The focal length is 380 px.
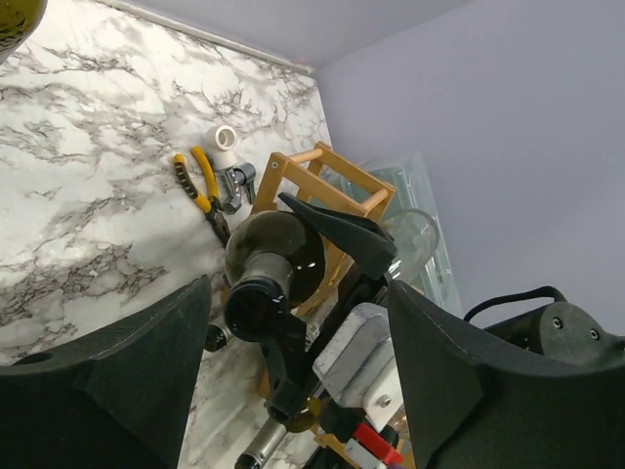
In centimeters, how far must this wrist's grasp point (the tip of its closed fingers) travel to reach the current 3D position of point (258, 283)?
3.4

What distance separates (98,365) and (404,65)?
3.029 ft

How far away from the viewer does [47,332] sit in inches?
13.55

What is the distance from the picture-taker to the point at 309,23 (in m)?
0.692

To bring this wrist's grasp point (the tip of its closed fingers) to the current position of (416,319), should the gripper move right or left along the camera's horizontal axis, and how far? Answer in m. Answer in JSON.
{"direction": "right", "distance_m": 0.035}

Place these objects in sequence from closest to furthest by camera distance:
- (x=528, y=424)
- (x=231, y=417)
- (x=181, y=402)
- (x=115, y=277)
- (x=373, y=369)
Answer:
(x=528, y=424), (x=181, y=402), (x=373, y=369), (x=115, y=277), (x=231, y=417)

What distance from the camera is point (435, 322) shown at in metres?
0.098

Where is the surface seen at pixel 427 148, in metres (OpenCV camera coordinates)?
(0.257, -0.210, 0.881)

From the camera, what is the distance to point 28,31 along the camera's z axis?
0.670 ft

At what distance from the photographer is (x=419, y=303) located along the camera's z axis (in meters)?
0.114

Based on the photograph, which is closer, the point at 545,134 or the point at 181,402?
the point at 181,402

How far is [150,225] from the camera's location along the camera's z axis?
0.457 m

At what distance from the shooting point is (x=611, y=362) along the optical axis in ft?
0.647

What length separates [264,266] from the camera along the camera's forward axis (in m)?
0.213

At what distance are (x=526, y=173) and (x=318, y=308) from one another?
62.4 cm

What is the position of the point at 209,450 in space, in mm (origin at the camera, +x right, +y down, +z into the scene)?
(-133, 264, 473)

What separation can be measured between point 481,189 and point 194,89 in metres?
0.625

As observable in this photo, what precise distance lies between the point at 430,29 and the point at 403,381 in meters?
0.881

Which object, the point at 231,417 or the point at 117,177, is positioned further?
the point at 231,417

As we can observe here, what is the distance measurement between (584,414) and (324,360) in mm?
135

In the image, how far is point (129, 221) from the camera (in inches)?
17.07

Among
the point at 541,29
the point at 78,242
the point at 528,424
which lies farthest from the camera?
the point at 541,29

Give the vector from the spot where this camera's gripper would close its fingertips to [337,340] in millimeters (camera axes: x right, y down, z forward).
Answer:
(17, 27, 24)

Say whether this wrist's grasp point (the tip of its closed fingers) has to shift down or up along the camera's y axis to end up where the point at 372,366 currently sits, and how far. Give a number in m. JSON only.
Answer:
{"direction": "down", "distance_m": 0.034}

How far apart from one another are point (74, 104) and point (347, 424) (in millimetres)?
423

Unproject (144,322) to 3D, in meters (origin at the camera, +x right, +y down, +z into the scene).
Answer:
(-0.044, 0.022, 0.098)
